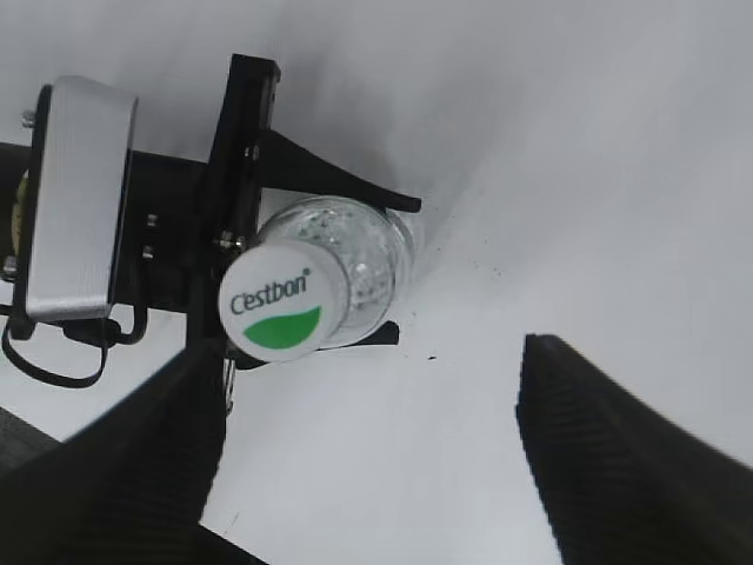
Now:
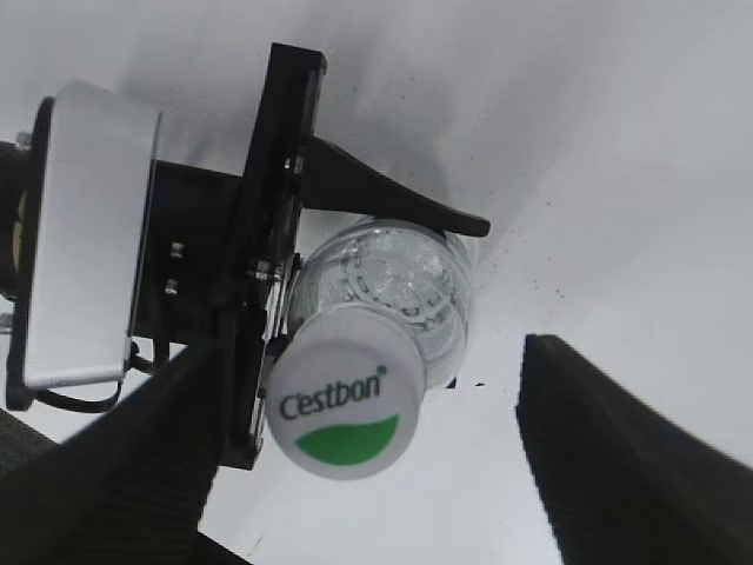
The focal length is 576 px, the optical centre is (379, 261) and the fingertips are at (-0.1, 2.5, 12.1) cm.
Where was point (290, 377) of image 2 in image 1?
[236, 281]
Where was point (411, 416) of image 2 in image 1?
[331, 309]
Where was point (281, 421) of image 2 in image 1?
[231, 317]
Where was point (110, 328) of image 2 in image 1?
[96, 264]
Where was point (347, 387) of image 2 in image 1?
[281, 286]
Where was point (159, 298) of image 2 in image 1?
[137, 263]
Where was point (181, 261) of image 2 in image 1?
[156, 231]
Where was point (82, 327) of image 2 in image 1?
[74, 262]
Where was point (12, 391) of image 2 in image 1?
[16, 322]
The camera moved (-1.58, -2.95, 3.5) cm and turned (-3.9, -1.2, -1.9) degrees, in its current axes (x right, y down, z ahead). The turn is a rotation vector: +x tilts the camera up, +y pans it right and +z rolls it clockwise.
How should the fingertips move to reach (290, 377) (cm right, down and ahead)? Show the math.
Match in image 1: (236, 281)
Lens distortion: small
Without the rotation = (236, 281) rotated by (3.9, 1.2, 1.9) degrees = (249, 237)
Shift in y = 237 - 377 = -140 px
Pixels from centre = 237 - 261 = -24 px
Depth = (focal length * move down - pixels from centre * move ahead) / shift = (576 * (-2.95) - (-24) * 3.5) / (-140) = (-1699.2 - (-84)) / (-140) = -1615.2 / (-140) = 11.5 cm
Right of the camera = (x - centre x) * depth / focal length = (290 - 379) * 11.5 / 576 = -1.8 cm
Down from the camera = (y - centre y) * depth / focal length = (377 - 261) * 11.5 / 576 = 2.3 cm
From the fingertips = (right, down, depth) - fingertips = (-1.8, 2.3, 11.5) - (-0.1, 2.5, 12.1) = (-1.7, -0.2, -0.6) cm
Between the fingers? yes
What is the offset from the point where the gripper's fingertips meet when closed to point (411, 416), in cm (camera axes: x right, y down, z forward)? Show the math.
Match in image 1: (331, 309)
Lens distortion: small
Without the rotation = (331, 309) rotated by (3.9, 1.2, 1.9) degrees = (342, 268)
Shift in y = 268 - 416 = -148 px
Pixels from centre = 268 - 261 = 7 px
Depth = (focal length * move down - pixels from centre * move ahead) / shift = (576 * (-2.95) - 7 * 3.5) / (-148) = (-1699.2 - 24.5) / (-148) = -1723.7 / (-148) = 11.6 cm
Right of the camera = (x - centre x) * depth / focal length = (411 - 379) * 11.6 / 576 = 0.6 cm
Down from the camera = (y - centre y) * depth / focal length = (416 - 261) * 11.6 / 576 = 3.1 cm
From the fingertips = (right, down, depth) - fingertips = (0.6, 3.1, 11.6) - (-0.1, 2.5, 12.1) = (0.7, 0.6, -0.5) cm
Between the fingers? yes
